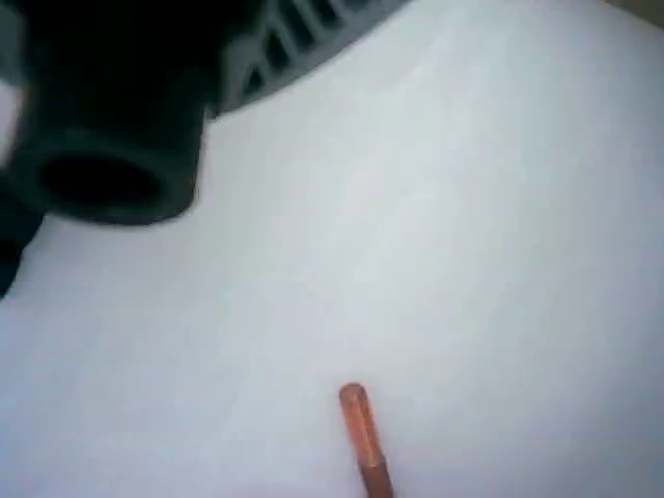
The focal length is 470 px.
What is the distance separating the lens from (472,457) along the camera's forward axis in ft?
0.80

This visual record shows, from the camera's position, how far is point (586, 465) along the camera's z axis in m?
0.23

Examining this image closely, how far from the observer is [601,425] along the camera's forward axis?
23.9 centimetres

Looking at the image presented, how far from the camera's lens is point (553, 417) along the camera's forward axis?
0.803 ft

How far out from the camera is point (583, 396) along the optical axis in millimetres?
247

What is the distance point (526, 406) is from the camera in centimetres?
24.9

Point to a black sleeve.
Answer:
(105,156)
